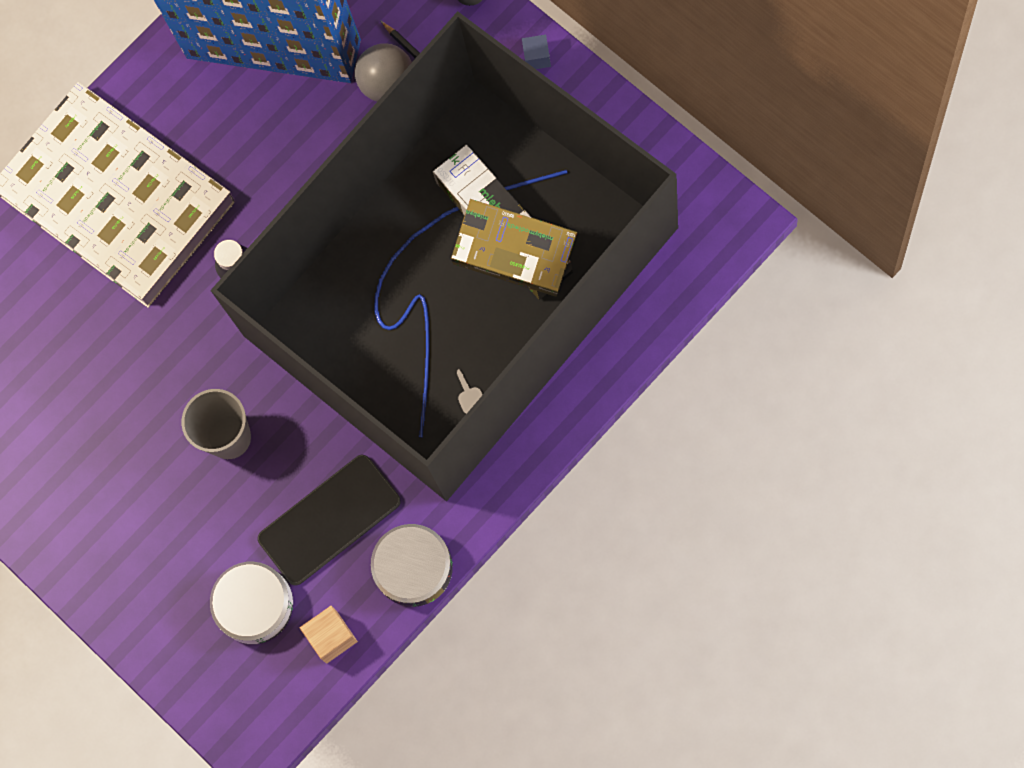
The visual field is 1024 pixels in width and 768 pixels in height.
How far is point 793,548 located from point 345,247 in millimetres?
963

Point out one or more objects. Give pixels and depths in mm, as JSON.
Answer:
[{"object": "box", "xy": [513, 247], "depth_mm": 2259}, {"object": "key", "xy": [467, 394], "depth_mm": 2352}]

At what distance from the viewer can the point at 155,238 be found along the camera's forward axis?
2.404 metres

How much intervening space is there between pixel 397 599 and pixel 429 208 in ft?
1.478

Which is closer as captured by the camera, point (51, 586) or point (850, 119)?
point (51, 586)

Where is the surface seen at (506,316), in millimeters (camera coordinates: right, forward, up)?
(-6, 2375, 75)

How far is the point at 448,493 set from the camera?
2.311 meters

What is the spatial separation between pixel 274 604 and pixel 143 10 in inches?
55.56

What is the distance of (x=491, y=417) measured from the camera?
2250 mm

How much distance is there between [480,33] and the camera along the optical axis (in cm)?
228.4

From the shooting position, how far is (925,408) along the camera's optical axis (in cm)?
310.4

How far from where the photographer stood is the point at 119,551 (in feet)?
7.695

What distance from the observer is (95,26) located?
3.378 meters

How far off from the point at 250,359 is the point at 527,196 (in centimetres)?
36.0

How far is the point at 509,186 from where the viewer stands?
7.908 feet

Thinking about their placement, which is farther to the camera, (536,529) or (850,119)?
(536,529)

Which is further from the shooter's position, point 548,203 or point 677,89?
point 677,89

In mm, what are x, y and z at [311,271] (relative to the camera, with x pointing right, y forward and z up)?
(-225, 2408, 126)
